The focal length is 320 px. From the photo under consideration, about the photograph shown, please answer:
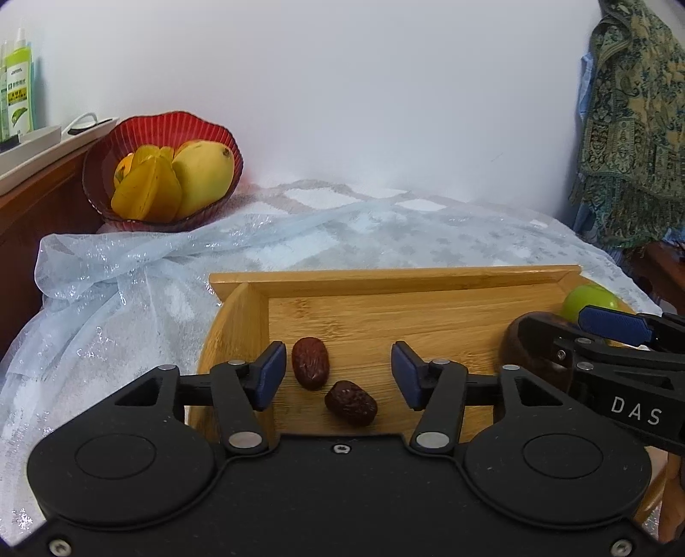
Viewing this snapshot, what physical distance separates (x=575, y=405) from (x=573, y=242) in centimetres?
51.3

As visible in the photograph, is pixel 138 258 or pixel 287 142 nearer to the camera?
pixel 138 258

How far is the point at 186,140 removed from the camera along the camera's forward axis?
0.398 metres

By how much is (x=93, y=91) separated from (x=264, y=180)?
1.249 ft

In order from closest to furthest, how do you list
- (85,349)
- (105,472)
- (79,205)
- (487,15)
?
1. (105,472)
2. (85,349)
3. (79,205)
4. (487,15)

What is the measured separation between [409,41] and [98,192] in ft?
1.673

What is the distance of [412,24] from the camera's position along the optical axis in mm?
402

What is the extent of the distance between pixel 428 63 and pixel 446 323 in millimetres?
451

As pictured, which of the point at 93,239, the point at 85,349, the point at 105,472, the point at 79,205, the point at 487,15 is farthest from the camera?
the point at 487,15

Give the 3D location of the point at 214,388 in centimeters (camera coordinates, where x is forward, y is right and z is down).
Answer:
(8.2, -3.6, 3.4)

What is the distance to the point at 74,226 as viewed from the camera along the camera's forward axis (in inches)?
11.45

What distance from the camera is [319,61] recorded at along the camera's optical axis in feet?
1.408

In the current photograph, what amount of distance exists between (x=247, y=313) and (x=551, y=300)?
278mm

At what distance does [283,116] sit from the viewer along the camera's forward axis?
0.475m

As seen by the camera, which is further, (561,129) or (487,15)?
(561,129)

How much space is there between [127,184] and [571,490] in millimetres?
374

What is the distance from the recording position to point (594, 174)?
0.499 metres

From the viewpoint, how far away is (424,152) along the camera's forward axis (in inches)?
21.37

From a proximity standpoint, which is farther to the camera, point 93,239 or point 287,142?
point 287,142

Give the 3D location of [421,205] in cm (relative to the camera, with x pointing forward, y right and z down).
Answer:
(48.9, 12.7, -10.1)

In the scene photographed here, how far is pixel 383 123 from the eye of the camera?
0.504 meters

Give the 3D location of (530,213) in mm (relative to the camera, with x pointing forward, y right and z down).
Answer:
(575, 392, -117)

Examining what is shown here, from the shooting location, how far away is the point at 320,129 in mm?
497
